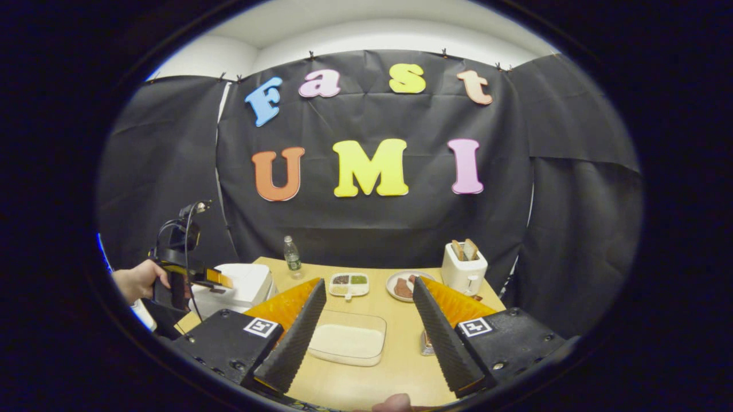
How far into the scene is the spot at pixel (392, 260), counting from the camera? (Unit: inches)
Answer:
34.8 inches
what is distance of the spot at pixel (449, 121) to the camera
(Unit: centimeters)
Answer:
77.6 centimeters
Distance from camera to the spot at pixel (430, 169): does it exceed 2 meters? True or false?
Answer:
False
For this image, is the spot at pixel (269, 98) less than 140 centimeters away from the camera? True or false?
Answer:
True
